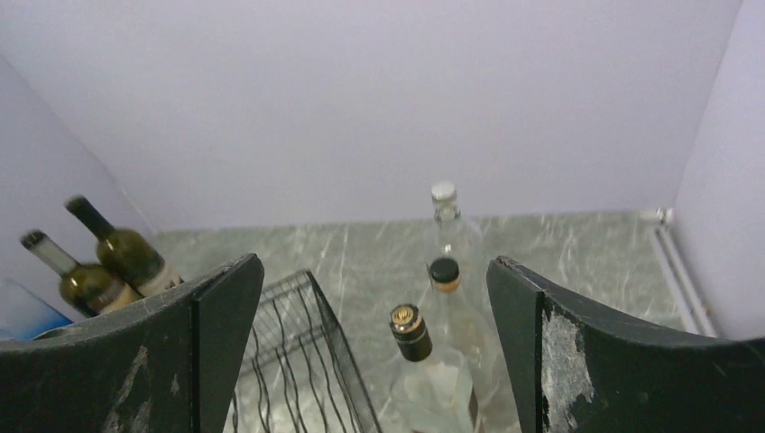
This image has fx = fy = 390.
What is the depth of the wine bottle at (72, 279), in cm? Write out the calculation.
Actual span ~ 5.8 cm
Opposite edges: (61, 296), (83, 263)
Span in pixels = sqrt((83 - 61)**2 + (296 - 263)**2) = 40 px
Depth = focal length * actual span / span in pixels = 390 * 5.8 / 40 = 56.5 cm
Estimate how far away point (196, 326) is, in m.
0.099
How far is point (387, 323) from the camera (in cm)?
65.4
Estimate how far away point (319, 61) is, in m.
0.635
